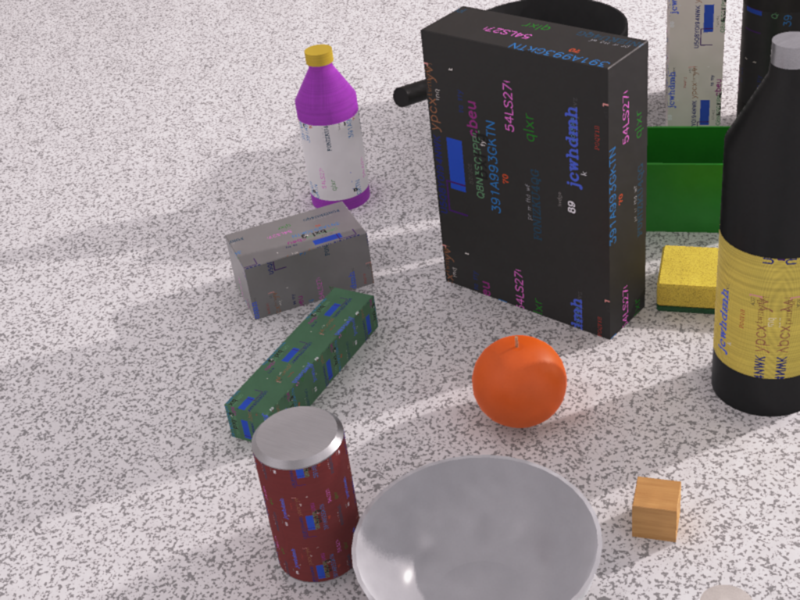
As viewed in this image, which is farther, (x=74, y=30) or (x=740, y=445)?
(x=74, y=30)

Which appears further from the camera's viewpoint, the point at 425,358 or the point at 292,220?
the point at 292,220

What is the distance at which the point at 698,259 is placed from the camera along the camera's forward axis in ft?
3.65

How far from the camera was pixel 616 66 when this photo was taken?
36.66 inches

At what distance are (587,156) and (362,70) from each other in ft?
2.38

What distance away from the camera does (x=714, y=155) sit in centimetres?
124.2

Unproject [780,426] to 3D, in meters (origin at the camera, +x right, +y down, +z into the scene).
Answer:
(0.310, 0.104, 0.954)

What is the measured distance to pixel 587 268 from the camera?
3.431ft

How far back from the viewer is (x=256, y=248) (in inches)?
45.54

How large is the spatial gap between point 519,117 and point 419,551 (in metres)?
0.38

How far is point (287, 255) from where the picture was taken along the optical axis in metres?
1.14

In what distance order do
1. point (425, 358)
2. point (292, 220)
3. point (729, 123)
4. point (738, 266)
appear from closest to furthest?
point (738, 266)
point (425, 358)
point (292, 220)
point (729, 123)

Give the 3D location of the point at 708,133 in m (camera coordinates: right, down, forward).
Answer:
(0.325, -0.175, 1.229)

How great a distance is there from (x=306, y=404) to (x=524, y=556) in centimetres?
26.5

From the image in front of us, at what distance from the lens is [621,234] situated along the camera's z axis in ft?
3.37

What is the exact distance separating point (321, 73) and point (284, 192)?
0.18 meters

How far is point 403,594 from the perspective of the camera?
0.83 m
